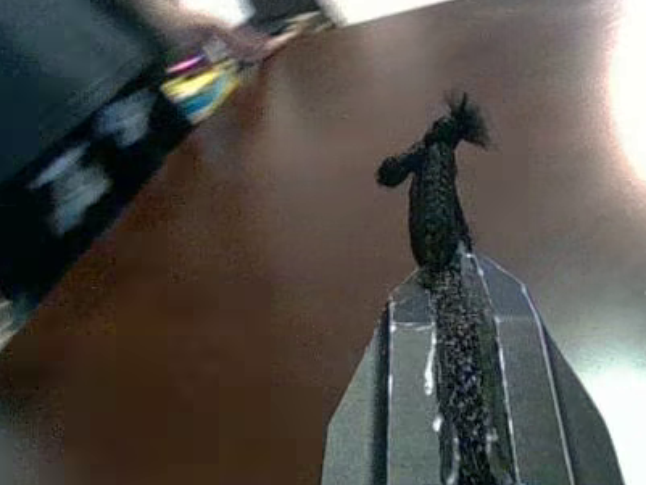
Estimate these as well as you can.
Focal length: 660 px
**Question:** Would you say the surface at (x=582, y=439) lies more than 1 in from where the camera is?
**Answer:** yep

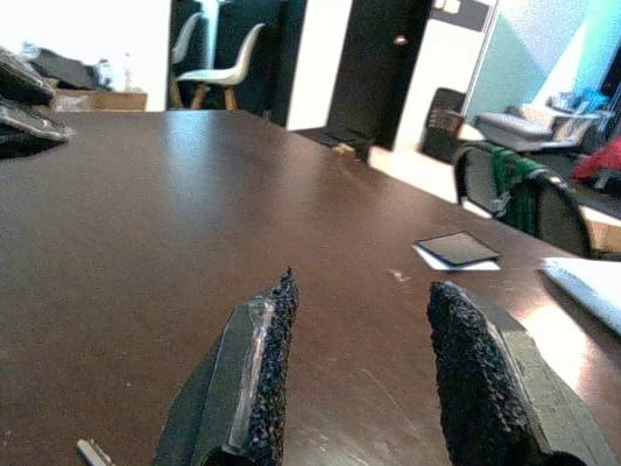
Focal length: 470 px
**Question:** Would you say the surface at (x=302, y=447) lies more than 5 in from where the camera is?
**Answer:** yep

